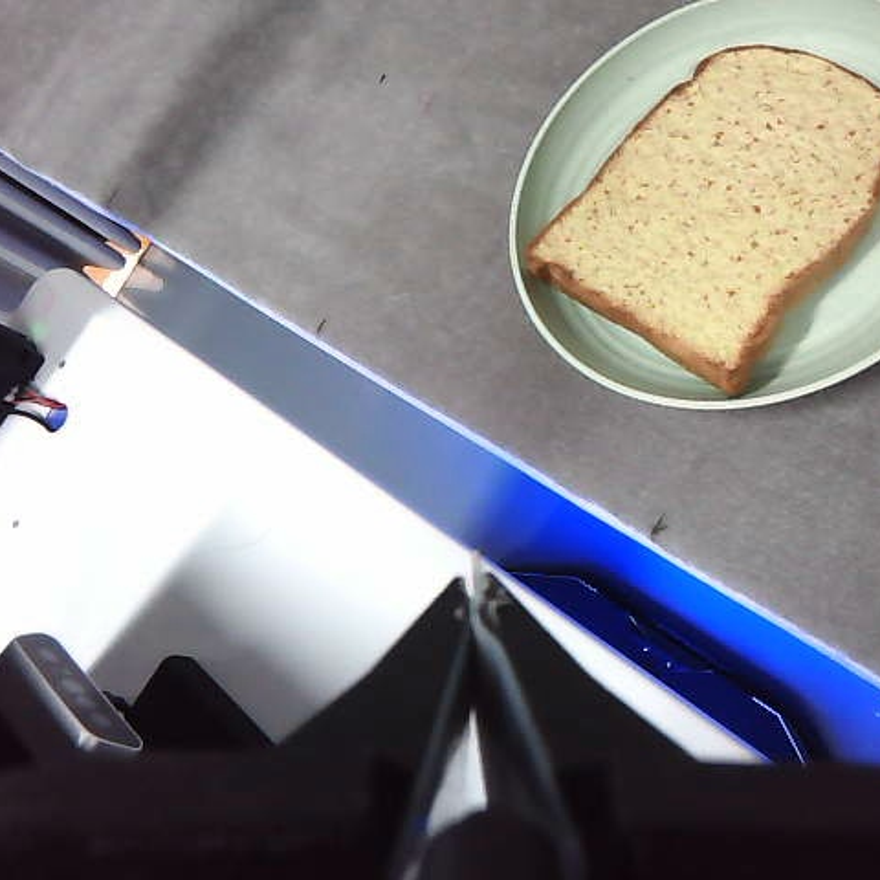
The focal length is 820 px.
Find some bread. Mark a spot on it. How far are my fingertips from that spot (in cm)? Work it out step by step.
Where the fingertips would meet: pixel (475, 596), depth ≈ 13.4 cm
Bread: pixel (748, 182), depth ≈ 34.2 cm
Forward = object depth − fingertip depth = 34.2 − 13.4 = 20.8 cm
Right of the fingertips ≈ 11.2 cm
Down from the fingertips ≈ -13.1 cm
Straight-line distance = √(forward² + right² + down²) = √(20.8² + 11.2² + (-13.1)²) = 27.0 cm
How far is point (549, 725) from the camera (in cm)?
8.5
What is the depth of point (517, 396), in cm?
38.8
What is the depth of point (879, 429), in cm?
31.7
